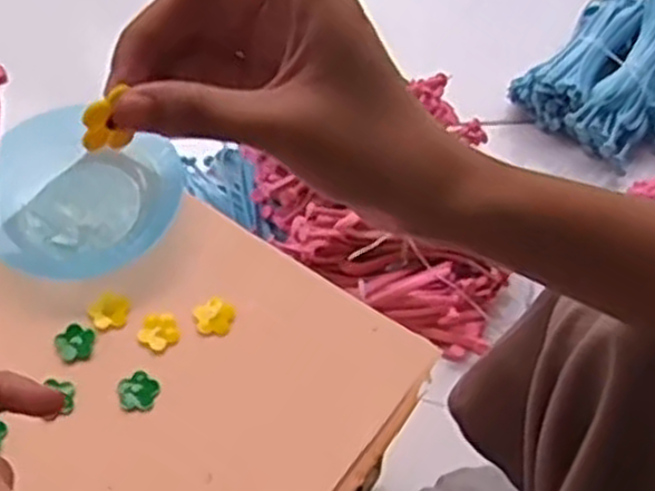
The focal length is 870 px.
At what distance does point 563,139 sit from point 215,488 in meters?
0.571

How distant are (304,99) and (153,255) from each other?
294mm

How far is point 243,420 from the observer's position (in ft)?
1.625

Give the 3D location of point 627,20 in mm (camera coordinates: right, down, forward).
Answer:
(316, -235, 921)

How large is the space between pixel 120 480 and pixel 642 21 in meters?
0.720

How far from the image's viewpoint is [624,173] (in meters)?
0.870

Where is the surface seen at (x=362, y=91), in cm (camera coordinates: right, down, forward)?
(1.1, -4.7, 27.1)

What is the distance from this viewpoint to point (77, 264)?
1.775ft

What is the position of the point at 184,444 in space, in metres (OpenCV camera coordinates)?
(-0.080, 0.112, 0.487)

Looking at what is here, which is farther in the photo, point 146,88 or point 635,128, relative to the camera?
point 635,128

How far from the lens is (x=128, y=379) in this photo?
504 mm

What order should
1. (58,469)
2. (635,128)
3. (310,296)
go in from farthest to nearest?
(635,128)
(310,296)
(58,469)

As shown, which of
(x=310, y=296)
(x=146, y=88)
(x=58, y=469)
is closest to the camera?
(x=146, y=88)

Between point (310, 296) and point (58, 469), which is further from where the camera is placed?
point (310, 296)

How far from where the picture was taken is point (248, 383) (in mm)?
506

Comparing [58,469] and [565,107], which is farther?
[565,107]

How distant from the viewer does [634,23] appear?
91.9 centimetres

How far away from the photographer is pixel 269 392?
503mm

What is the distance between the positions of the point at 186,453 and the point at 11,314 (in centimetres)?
13.1

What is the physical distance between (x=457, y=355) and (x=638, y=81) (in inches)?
13.56

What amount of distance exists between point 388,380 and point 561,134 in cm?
47.6

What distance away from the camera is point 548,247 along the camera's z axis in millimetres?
296

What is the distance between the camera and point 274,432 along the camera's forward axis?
1.617ft
